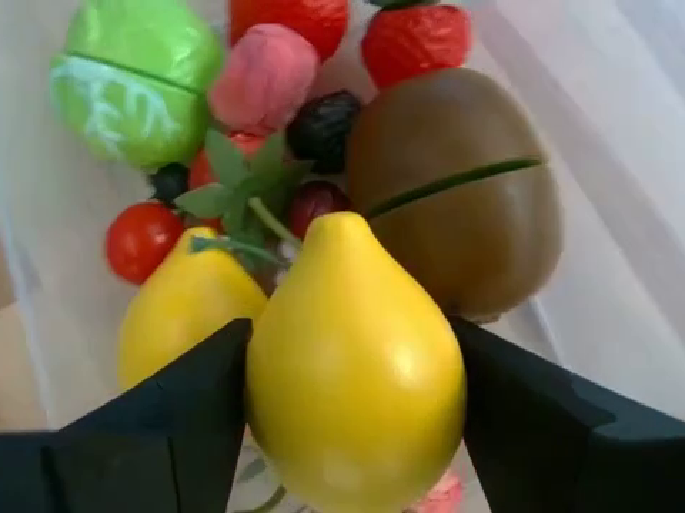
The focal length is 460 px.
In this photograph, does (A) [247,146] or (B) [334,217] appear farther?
(A) [247,146]

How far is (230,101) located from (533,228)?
0.090 meters

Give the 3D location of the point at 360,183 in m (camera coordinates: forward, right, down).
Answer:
(0.123, 0.004, -0.019)

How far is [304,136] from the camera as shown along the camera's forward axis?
14.2 cm

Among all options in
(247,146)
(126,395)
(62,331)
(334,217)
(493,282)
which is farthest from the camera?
(62,331)

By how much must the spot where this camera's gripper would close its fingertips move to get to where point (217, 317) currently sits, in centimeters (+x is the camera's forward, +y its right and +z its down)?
(0.9, -3.4, -0.3)

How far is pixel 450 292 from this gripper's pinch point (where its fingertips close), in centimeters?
2.8

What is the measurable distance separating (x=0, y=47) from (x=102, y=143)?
91 millimetres

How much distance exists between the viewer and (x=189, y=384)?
2.69 inches

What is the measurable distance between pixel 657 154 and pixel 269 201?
0.463 feet

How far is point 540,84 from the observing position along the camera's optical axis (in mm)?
178

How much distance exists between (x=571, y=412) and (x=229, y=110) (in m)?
0.116

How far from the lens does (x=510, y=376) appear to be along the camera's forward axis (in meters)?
0.079

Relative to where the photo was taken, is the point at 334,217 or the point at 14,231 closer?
the point at 334,217

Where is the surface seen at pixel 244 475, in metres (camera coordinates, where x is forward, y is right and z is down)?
(0.162, -0.035, 0.079)

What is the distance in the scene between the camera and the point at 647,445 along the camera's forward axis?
56 millimetres

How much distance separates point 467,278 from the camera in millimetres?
113

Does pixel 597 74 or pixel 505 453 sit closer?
pixel 505 453

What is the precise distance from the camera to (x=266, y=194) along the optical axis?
0.468 feet

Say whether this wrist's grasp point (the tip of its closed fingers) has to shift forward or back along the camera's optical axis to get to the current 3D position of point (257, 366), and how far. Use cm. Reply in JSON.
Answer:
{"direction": "back", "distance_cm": 2.6}

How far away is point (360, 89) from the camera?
171 millimetres

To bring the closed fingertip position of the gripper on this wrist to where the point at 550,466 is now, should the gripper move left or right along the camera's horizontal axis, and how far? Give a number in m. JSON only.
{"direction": "right", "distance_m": 0.029}

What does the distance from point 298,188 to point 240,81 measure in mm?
37

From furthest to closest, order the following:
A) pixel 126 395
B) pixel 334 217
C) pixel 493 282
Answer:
pixel 493 282 > pixel 334 217 > pixel 126 395

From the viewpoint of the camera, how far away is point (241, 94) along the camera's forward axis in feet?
0.435

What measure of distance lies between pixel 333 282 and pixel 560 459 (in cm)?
4.3

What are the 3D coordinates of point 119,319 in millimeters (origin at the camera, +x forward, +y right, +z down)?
(169, -86, 24)
